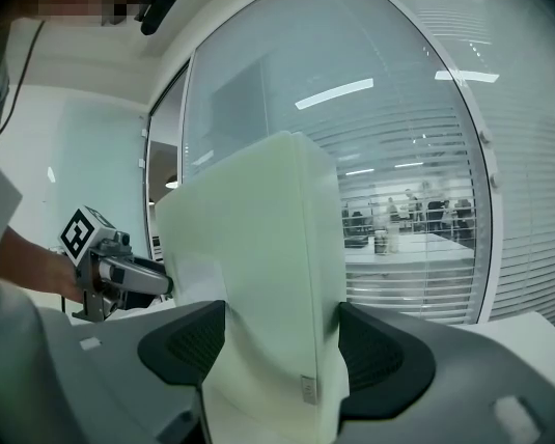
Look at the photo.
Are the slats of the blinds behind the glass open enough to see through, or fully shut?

Open enough to see through.

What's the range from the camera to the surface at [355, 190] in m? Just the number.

0.346

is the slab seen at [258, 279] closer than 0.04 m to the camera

no

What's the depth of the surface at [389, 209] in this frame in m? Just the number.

0.306

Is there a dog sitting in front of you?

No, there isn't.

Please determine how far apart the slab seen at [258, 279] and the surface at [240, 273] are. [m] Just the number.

0.015

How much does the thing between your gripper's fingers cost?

Can't tell from the photo.

